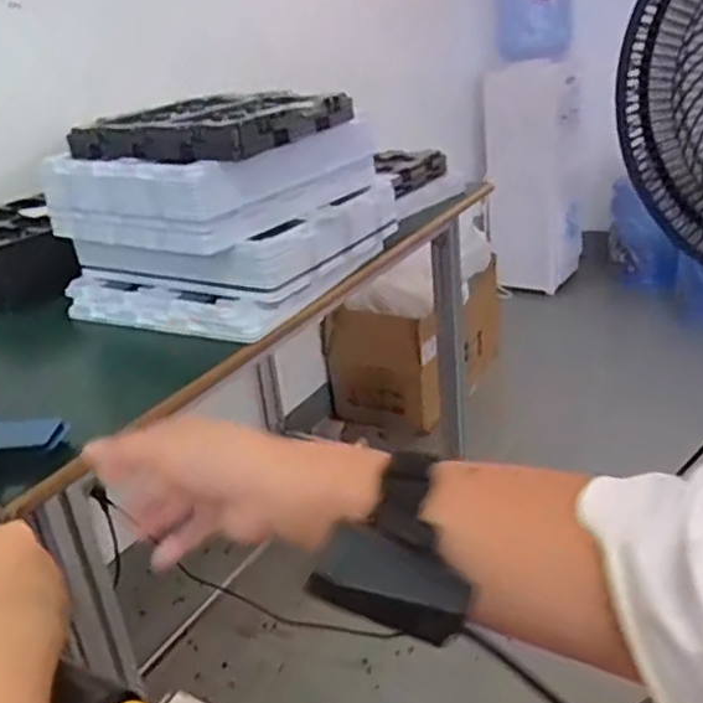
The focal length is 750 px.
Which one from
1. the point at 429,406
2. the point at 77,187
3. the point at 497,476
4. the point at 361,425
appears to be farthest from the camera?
the point at 361,425

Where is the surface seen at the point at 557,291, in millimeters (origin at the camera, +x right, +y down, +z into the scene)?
(722, -209, 2617)

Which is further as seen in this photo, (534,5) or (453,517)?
(534,5)

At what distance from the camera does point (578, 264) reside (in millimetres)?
2560

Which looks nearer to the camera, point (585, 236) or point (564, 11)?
point (564, 11)

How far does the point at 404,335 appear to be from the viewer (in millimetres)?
1896

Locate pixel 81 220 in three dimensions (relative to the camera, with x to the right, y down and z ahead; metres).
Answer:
(-0.321, -0.156, 0.890)

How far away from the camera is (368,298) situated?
1.894 metres

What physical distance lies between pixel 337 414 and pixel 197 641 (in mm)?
855

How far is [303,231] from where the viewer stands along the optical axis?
860 millimetres

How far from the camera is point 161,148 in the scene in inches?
31.95

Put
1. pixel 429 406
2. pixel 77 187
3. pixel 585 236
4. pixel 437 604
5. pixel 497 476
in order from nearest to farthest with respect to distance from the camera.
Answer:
1. pixel 437 604
2. pixel 497 476
3. pixel 77 187
4. pixel 429 406
5. pixel 585 236

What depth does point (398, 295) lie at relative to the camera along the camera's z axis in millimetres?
1846

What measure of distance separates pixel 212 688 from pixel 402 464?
1.089m

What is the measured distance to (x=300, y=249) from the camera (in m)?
0.856

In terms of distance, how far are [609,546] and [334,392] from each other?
178.4 centimetres

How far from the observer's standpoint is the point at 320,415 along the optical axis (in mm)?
2163

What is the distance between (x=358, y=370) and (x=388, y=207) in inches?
40.61

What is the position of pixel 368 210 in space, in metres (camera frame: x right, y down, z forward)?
(0.022, -0.176, 0.932)

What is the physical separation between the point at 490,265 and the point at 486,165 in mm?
425

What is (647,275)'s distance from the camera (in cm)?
253.8

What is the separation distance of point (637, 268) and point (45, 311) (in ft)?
6.855

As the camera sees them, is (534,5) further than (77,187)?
Yes
